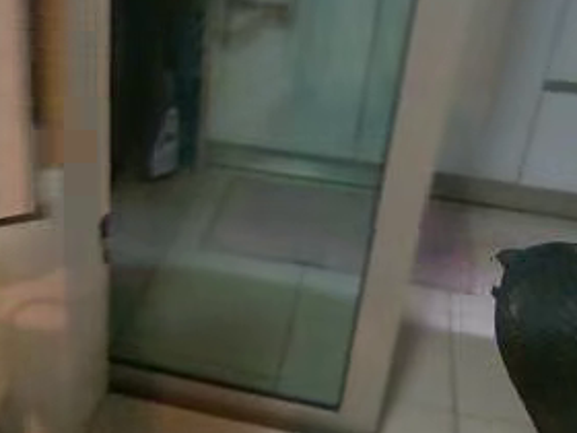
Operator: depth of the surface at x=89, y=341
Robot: ~102cm
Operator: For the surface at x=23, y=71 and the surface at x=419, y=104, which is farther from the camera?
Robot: the surface at x=419, y=104
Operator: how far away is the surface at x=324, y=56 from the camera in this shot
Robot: ~93cm
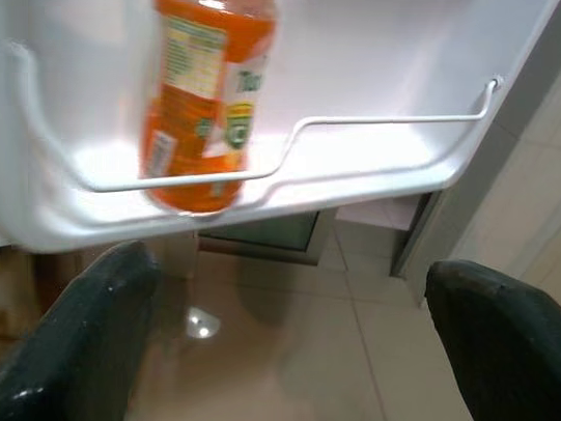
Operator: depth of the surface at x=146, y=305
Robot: ~9cm
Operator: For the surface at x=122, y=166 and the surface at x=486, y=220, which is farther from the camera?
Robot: the surface at x=486, y=220
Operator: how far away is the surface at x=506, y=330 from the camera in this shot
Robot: ~7cm
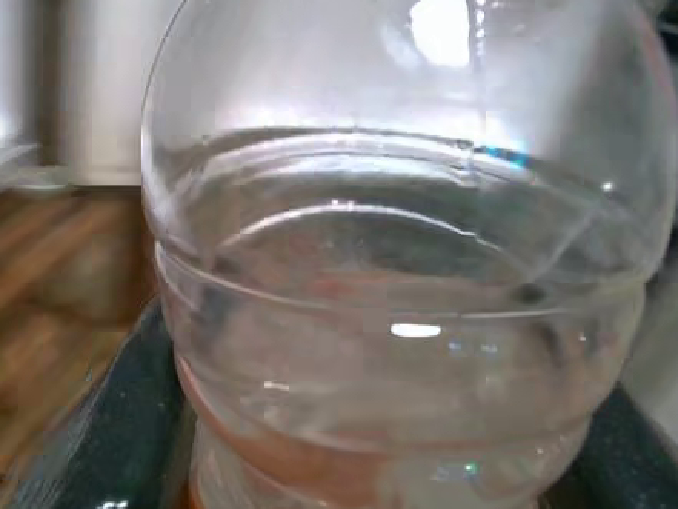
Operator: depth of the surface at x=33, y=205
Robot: ~39cm
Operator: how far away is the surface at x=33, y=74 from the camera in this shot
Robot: ~38cm
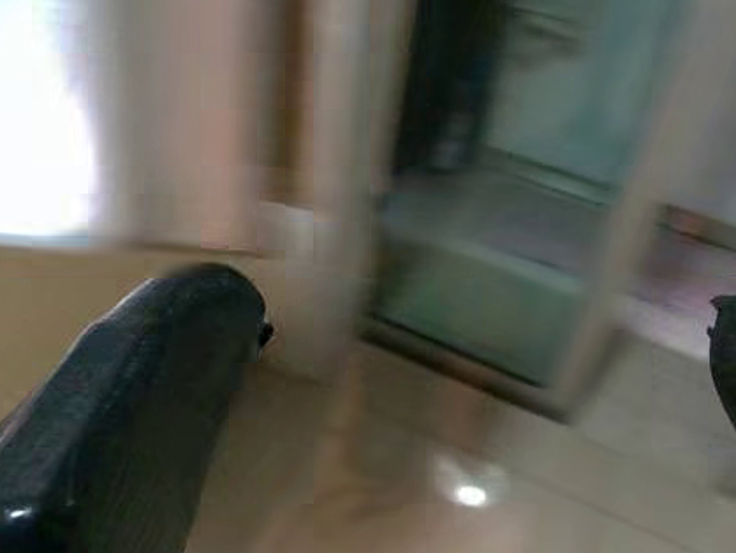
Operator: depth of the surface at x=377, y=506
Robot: ~94cm
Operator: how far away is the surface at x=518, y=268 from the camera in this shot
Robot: ~102cm
